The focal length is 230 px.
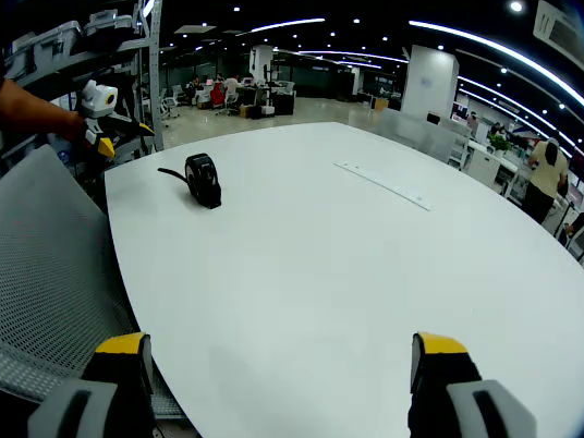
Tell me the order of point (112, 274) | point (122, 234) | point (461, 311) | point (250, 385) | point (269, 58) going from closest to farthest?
point (250, 385)
point (461, 311)
point (112, 274)
point (122, 234)
point (269, 58)

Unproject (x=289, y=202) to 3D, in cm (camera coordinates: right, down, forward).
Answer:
(-0.5, -3.3, 45.0)

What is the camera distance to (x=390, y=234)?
15.41 inches

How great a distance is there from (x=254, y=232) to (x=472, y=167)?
294.0 cm

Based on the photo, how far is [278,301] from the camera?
0.262 metres

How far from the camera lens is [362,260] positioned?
0.332 meters

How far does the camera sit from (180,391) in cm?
15.4

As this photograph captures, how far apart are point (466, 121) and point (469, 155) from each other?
3608 mm

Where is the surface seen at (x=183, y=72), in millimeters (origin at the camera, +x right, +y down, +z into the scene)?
(-3042, -4272, 5113)

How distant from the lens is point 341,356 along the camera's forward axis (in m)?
0.207

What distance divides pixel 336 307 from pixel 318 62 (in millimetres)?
7251

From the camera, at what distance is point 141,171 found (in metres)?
0.539

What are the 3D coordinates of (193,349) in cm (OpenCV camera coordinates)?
(-10.2, 13.5, 19.6)

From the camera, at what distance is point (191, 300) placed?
246mm

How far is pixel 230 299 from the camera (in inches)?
10.11

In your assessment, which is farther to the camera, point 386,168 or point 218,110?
point 218,110

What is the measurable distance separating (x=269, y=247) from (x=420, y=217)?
341mm

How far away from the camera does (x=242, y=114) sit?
15.057ft

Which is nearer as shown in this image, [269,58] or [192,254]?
[192,254]

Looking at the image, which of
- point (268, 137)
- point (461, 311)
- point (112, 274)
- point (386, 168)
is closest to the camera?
point (461, 311)

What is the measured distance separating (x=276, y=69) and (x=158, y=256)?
6.708 meters

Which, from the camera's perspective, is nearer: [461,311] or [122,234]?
[461,311]

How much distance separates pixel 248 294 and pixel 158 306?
115 millimetres
